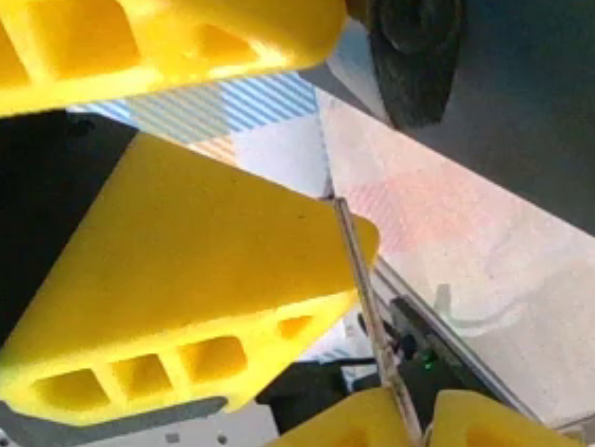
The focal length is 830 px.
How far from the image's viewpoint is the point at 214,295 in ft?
0.461

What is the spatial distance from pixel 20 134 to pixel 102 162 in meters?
0.017

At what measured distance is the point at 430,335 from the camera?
23.43 inches

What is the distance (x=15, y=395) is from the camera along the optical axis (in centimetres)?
14.5

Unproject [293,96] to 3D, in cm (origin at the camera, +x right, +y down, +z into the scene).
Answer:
(-0.3, -12.5, 81.8)

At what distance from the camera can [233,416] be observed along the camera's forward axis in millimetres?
499

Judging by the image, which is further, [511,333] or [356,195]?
[356,195]

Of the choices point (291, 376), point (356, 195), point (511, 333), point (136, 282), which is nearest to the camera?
point (136, 282)

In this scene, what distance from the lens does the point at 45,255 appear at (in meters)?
0.156

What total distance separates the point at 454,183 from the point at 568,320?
0.123 metres

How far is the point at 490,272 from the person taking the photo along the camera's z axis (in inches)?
18.31

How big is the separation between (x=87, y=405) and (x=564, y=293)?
0.281 m

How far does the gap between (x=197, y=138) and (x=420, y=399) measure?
14.45 inches

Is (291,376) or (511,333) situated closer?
(511,333)

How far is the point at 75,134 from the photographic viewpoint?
0.179 metres

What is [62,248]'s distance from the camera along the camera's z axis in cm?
15.6

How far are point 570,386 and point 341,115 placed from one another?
1.129ft

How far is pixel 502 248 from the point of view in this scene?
0.438 metres

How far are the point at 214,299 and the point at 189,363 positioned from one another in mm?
13

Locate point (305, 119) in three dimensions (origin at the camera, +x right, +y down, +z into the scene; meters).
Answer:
(0.009, -0.104, 0.830)

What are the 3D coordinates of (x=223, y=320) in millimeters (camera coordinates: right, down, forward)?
(-11, 15, 137)

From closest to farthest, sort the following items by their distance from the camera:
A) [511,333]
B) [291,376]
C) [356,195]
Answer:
[511,333], [291,376], [356,195]
